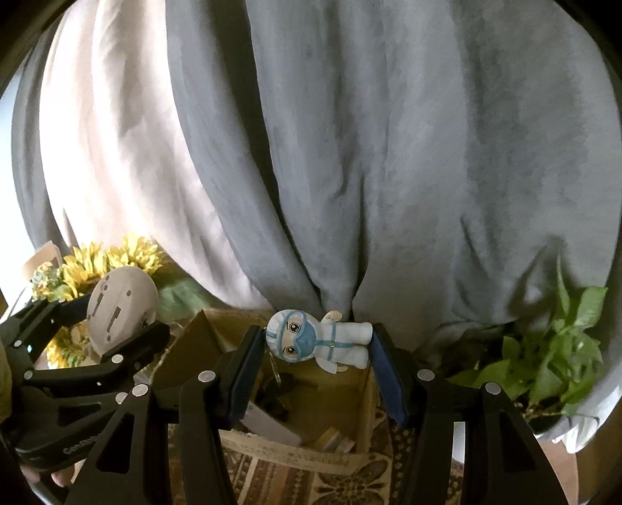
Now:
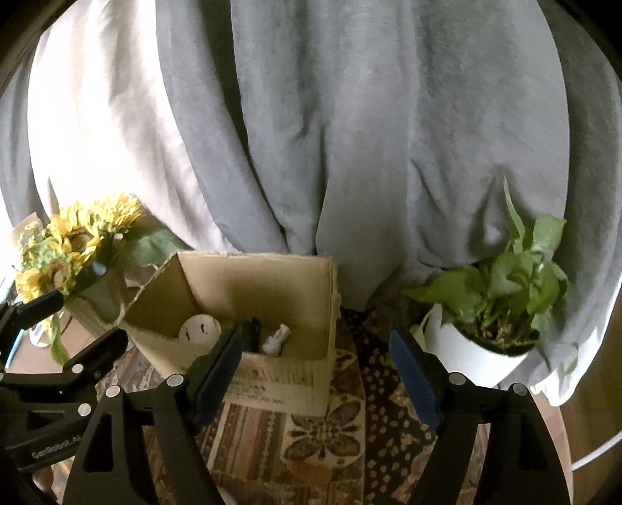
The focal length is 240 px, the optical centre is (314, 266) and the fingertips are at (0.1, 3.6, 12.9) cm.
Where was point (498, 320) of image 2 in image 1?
[530, 391]
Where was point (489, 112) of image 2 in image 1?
[548, 175]
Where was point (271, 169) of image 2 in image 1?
[307, 231]
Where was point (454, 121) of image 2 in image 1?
[508, 178]
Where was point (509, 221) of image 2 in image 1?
[557, 298]
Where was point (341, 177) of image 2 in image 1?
[384, 244]
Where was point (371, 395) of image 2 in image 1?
[398, 454]
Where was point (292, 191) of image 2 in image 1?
[329, 255]
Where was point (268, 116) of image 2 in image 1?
[303, 173]
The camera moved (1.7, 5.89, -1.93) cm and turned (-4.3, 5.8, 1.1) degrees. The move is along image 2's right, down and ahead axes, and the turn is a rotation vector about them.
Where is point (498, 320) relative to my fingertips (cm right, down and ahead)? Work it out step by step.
In image 1: (530, 391)
Lens distortion: too large to triangulate
Depth ≈ 20.1 cm
Right of the camera ≈ 20.2 cm
Down from the camera ≈ 5.9 cm
From the fingertips = (right, down, depth) - fingertips = (20.2, 5.9, 20.1) - (0.1, 3.6, 12.9) = (20.1, 2.3, 7.2) cm
Between the fingers? no
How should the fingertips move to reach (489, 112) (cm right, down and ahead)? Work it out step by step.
In image 1: (548, 175)
Lens distortion: too large to triangulate
Depth ≈ 15.4 cm
Right of the camera ≈ 17.5 cm
Down from the camera ≈ -15.5 cm
From the fingertips = (right, down, depth) - fingertips = (17.5, -15.5, 15.4) - (0.1, 3.6, 12.9) = (17.4, -19.1, 2.5) cm
Between the fingers? no
